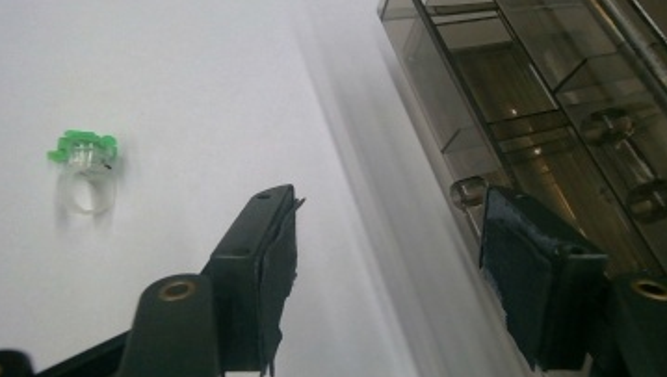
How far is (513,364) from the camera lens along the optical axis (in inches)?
6.56

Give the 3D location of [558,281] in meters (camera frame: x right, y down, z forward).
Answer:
(0.038, 0.016, 0.066)

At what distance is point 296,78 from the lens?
0.214 meters

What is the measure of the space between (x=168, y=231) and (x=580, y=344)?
15.4 cm

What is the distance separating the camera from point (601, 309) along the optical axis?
0.214 feet

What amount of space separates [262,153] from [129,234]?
0.066 m

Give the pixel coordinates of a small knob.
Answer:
[469, 190]

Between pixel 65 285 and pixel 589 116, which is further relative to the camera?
pixel 65 285

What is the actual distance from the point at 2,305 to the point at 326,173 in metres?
0.133

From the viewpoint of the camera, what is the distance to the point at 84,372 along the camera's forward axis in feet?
0.183

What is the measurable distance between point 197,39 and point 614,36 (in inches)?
7.40

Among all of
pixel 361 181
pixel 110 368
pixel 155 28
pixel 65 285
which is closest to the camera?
pixel 110 368

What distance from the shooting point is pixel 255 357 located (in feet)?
0.210

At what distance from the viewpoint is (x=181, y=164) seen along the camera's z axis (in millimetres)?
186

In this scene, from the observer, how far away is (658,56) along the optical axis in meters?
0.103

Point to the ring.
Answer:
[82, 156]

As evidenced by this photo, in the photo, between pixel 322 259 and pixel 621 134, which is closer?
pixel 621 134

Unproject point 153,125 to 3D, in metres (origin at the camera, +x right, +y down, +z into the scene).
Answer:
(-0.084, -0.029, 0.192)

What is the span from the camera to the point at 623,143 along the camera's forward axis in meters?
0.113
